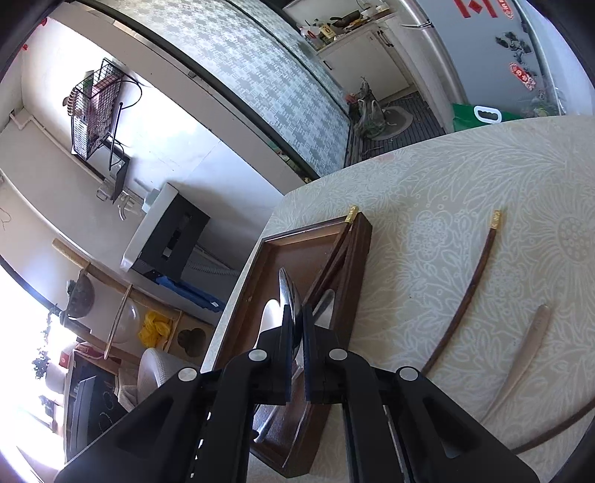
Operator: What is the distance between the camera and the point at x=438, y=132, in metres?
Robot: 1.012 metres.
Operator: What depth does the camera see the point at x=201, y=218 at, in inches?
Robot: 36.9 inches.
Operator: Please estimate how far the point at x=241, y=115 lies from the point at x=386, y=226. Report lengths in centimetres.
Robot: 73.6 centimetres.
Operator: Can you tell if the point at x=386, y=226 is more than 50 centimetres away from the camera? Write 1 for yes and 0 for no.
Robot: 0
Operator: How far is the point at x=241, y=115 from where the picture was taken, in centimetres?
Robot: 71.9 centimetres.
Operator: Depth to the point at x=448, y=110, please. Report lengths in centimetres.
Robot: 76.5 centimetres.
